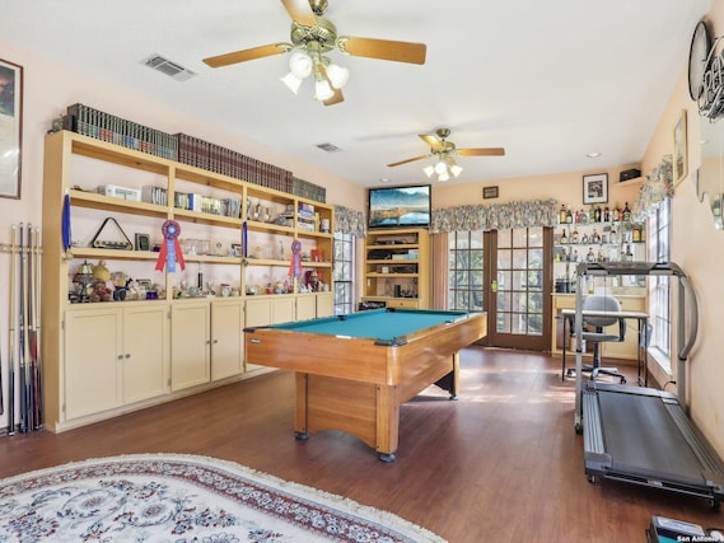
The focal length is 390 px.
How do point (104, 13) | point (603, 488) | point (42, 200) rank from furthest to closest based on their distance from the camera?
point (42, 200)
point (104, 13)
point (603, 488)

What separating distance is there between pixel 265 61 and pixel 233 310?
8.51 feet

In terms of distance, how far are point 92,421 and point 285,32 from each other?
3.38 m

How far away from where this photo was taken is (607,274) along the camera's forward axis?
2.97 m

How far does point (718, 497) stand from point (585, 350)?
4148 mm

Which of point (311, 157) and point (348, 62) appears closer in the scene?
point (348, 62)

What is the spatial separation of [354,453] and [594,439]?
156cm

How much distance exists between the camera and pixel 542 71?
10.3ft

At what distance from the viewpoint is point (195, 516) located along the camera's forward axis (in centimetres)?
197

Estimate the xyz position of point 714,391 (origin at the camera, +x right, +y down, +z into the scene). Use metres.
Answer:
(2.20, 0.75, 2.32)

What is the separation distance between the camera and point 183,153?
4.00m

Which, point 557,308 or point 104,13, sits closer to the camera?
point 104,13

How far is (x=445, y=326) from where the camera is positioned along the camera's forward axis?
9.84ft

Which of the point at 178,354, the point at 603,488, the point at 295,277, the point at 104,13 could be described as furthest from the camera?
the point at 295,277

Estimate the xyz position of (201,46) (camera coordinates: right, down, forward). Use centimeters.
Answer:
(-120, -169, 298)

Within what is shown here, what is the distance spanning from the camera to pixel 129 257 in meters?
3.68

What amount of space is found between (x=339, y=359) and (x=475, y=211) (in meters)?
4.98

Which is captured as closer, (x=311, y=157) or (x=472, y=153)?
(x=472, y=153)

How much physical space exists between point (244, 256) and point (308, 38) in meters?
2.76

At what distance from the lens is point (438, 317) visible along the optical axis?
3964 mm

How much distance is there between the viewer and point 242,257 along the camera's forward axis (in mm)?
4615

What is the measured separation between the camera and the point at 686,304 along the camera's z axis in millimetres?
3004

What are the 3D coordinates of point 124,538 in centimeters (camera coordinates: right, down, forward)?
(-108, 122, 182)
